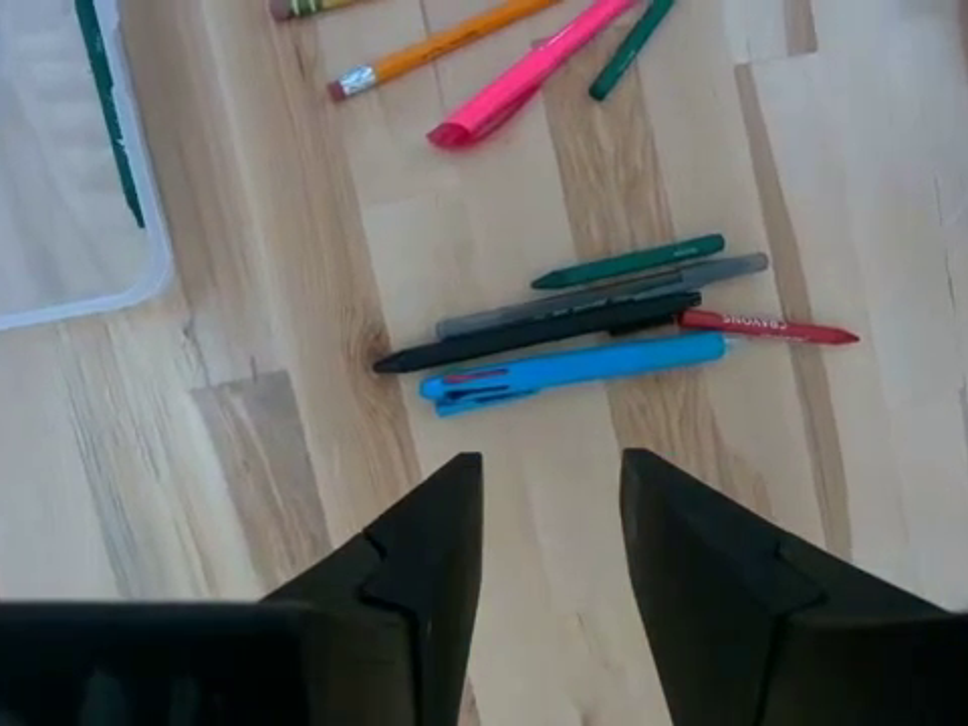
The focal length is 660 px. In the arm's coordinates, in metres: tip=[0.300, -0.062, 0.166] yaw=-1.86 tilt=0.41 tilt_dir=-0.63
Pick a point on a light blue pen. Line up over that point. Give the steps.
Light blue pen: pixel (472, 390)
Where the gripper would land: (465, 428)
Offset right in the picture ≈ 0.002 m
Offset up in the picture ≈ 0.016 m
Picture right, in the arm's axes = (cos(yaw), sin(yaw)) = (cos(-1.86), sin(-1.86)) = (-0.285, -0.958)
Picture up, in the arm's axes = (-sin(yaw), cos(yaw)) = (0.958, -0.285)
Move = offset right × picture right + offset up × picture up = 0.002 × (-0.285, -0.958) + 0.016 × (0.958, -0.285) = (0.015, -0.006) m
New position = tip + move = (0.300, -0.062) + (0.015, -0.006) = (0.315, -0.068) m
Distance to move = √(0.015² + (-0.006)²) = 0.016 m
Lined up already (within 0.02 m)? 0.016 < 0.02, so yes
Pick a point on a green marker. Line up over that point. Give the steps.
Green marker: pixel (696, 249)
Where the gripper would land: (465, 428)
Offset right in the picture ≈ 0.103 m
Offset up in the picture ≈ 0.079 m
Picture right, in the arm's axes = (cos(yaw), sin(yaw)) = (cos(-1.86), sin(-1.86)) = (-0.285, -0.958)
Picture up, in the arm's axes = (-sin(yaw), cos(yaw)) = (0.958, -0.285)
Move = offset right × picture right + offset up × picture up = 0.103 × (-0.285, -0.958) + 0.079 × (0.958, -0.285) = (0.046, -0.121) m
New position = tip + move = (0.300, -0.062) + (0.046, -0.121) = (0.346, -0.183) m
Distance to move = √(0.046² + (-0.121)²) = 0.129 m
Lined up already (within 0.02 m)? 0.129 ≥ 0.02, so no
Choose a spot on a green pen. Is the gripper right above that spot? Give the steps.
Green pen: pixel (628, 51)
Where the gripper would land: (465, 428)
Offset right in the picture ≈ 0.070 m
Offset up in the picture ≈ 0.164 m
Picture right, in the arm's axes = (cos(yaw), sin(yaw)) = (cos(-1.86), sin(-1.86)) = (-0.285, -0.958)
Picture up, in the arm's axes = (-sin(yaw), cos(yaw)) = (0.958, -0.285)
Move = offset right × picture right + offset up × picture up = 0.070 × (-0.285, -0.958) + 0.164 × (0.958, -0.285) = (0.137, -0.114) m
New position = tip + move = (0.300, -0.062) + (0.137, -0.114) = (0.437, -0.176) m
Distance to move = √(0.137² + (-0.114)²) = 0.178 m
Lined up (within 0.02 m)? 0.178 ≥ 0.02, so no
